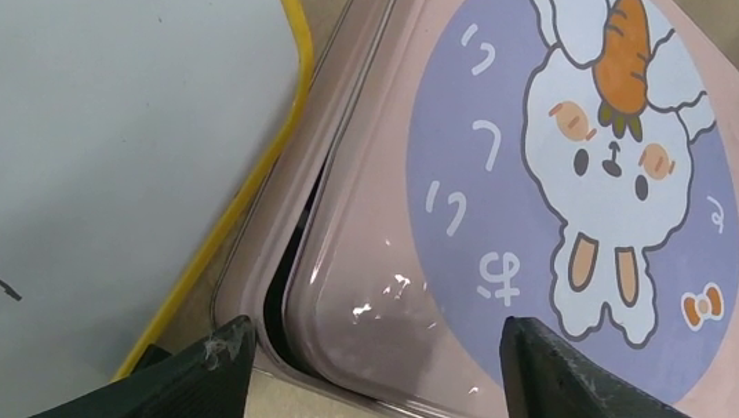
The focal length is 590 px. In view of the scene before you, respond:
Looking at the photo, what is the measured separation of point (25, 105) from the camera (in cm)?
11.3

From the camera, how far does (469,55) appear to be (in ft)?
0.598

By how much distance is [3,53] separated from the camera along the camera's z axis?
10.6 cm

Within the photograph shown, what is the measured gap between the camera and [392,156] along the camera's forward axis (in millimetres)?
167

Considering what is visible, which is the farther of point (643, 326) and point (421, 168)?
point (643, 326)

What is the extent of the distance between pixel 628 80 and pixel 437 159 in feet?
0.307

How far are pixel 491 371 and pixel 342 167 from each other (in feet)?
0.240

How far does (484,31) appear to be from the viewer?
186 millimetres

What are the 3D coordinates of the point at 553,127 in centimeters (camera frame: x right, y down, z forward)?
(6.2, -2.7, 19.6)

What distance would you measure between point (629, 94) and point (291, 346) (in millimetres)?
154

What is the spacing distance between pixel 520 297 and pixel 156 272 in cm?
10.5

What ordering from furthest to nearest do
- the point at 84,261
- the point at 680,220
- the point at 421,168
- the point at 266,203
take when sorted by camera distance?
1. the point at 680,220
2. the point at 266,203
3. the point at 421,168
4. the point at 84,261

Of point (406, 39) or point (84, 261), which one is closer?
point (84, 261)

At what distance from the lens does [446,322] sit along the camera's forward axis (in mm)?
166

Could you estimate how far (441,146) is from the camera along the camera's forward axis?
0.175 metres

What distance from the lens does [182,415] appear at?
0.101m

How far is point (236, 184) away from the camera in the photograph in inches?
7.11

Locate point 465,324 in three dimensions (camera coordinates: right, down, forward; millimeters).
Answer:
(28, 33, 169)

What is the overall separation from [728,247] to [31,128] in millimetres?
242

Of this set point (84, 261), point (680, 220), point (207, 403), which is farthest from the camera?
point (680, 220)

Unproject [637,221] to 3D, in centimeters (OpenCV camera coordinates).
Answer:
(9.8, 0.5, 20.8)

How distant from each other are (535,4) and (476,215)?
0.077m

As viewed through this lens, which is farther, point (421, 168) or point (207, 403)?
point (421, 168)
